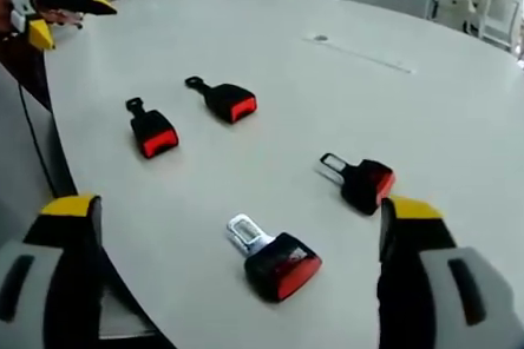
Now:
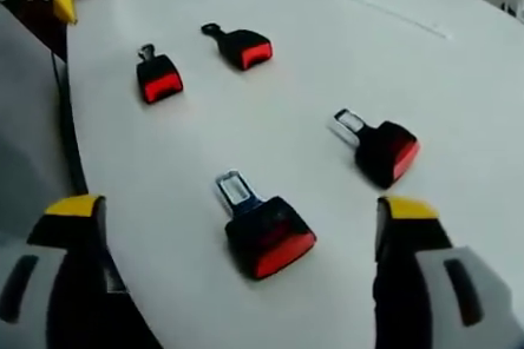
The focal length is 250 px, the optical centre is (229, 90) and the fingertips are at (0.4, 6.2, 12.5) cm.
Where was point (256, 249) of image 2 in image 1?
[274, 276]
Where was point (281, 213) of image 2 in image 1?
[290, 245]
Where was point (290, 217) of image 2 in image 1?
[298, 247]
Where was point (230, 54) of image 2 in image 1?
[218, 108]
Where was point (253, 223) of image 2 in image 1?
[267, 255]
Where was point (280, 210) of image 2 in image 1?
[288, 242]
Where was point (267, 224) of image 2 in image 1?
[280, 254]
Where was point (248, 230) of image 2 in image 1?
[263, 262]
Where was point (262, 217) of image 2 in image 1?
[275, 250]
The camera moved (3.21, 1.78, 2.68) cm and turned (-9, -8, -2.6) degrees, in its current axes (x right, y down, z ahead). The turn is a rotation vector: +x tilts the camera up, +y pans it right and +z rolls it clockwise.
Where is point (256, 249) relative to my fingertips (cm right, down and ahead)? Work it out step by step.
Match in image 1: (274, 276)
Lens distortion: too large to triangulate
Estimated depth ≈ 12.8 cm
Right of the camera ≈ 1.6 cm
Down from the camera ≈ 9.6 cm
From the fingertips = (right, down, depth) − fingertips = (1.6, 9.6, 12.8) − (0.4, 6.2, 12.5) = (1.2, 3.4, 0.3) cm
Is that point where the fingertips would close? no
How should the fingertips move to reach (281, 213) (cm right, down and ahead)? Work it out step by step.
Match in image 1: (290, 245)
Lens distortion: too large to triangulate
Estimated depth ≈ 14.5 cm
Right of the camera ≈ 3.3 cm
Down from the camera ≈ 8.0 cm
From the fingertips = (right, down, depth) − fingertips = (3.3, 8.0, 14.5) − (0.4, 6.2, 12.5) = (2.9, 1.8, 2.0) cm
Is that point where the fingertips would close? no
